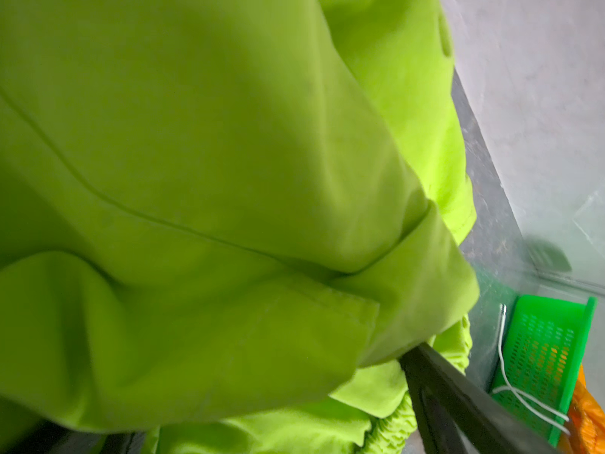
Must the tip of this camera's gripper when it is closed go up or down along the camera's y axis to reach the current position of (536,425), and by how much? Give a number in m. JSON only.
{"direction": "down", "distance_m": 0.268}

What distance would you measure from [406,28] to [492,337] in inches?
21.74

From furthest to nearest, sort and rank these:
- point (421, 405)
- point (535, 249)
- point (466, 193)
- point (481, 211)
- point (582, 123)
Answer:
point (535, 249) → point (481, 211) → point (582, 123) → point (466, 193) → point (421, 405)

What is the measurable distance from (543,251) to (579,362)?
0.699 ft

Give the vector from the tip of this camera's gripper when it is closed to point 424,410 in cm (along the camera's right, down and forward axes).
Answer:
(4.8, 0.9, -0.6)

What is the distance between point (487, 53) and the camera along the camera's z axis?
21.5cm

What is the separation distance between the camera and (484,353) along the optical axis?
1.550ft

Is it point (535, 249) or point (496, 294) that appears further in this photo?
point (535, 249)

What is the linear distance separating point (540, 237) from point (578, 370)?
211 millimetres

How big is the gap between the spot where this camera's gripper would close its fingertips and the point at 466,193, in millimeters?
148

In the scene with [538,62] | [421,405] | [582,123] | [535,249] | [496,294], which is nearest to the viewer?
[421,405]

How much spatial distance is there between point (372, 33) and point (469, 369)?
1.598 ft

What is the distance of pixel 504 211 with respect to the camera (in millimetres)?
376

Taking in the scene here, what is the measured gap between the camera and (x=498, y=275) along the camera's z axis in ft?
1.394

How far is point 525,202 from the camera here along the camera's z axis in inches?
16.46

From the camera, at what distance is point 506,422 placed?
0.065 meters

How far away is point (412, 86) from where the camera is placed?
4.02 inches

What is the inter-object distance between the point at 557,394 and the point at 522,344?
79mm

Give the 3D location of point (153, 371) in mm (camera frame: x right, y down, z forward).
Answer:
(-36, 32, 59)

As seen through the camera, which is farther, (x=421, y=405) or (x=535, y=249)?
(x=535, y=249)

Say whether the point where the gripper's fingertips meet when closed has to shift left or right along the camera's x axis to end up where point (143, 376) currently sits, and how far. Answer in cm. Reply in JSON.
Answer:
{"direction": "left", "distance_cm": 2.9}

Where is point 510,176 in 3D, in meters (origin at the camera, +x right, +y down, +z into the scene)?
(0.280, -0.065, 0.367)

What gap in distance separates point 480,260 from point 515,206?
0.536 feet

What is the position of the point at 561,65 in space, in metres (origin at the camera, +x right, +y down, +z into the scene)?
(0.198, -0.116, 0.207)

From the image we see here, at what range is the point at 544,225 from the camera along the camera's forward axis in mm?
473

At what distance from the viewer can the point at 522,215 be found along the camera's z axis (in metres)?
0.466

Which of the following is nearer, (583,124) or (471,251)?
(583,124)
